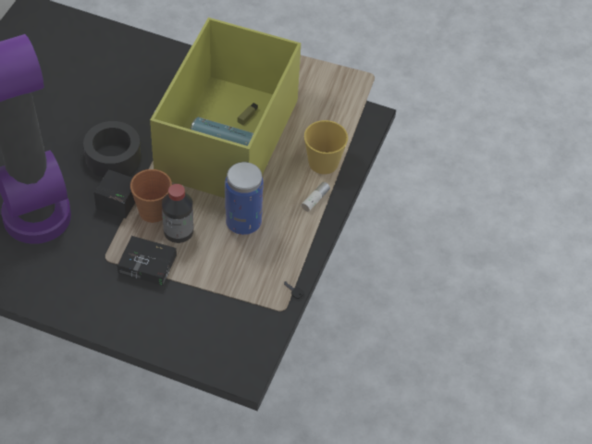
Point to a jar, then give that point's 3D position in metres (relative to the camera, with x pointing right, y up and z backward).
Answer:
(243, 198), at (-0.097, 0.044, -2.378)

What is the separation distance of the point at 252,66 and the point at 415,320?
0.87m

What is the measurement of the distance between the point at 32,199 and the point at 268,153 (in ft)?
1.60

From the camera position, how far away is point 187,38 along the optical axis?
374.8 centimetres

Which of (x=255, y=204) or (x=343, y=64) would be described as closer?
(x=255, y=204)

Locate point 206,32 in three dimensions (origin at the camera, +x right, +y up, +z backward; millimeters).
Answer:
(-181, 384, -2595)

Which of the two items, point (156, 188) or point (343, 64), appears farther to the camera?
point (343, 64)

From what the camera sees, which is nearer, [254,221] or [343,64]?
[254,221]

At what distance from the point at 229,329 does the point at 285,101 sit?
50.8 cm

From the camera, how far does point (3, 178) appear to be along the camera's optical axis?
2.34m

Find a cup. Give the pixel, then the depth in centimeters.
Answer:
(150,193), 249.8 centimeters

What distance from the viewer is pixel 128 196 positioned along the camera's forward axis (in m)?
2.46

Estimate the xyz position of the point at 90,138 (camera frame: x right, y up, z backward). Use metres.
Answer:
(-0.410, 0.167, -2.547)

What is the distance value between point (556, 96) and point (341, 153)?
1335mm

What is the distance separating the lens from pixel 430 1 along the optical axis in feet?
12.76

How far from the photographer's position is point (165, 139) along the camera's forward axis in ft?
8.03

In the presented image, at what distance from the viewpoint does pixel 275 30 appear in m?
3.78

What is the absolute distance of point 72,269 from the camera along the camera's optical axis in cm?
241.1

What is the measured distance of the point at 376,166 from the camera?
348.2 centimetres
